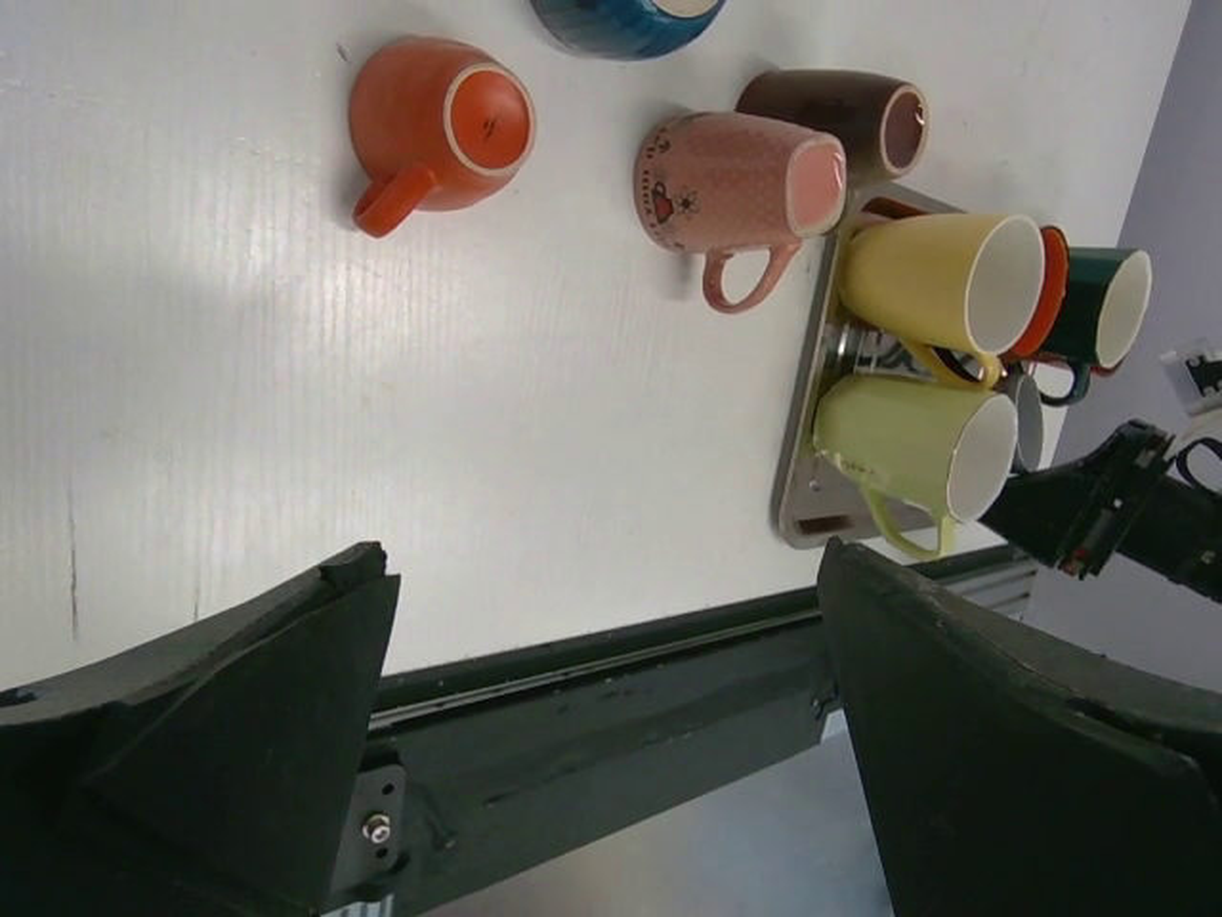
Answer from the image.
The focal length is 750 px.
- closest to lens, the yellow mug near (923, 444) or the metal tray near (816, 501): the yellow mug
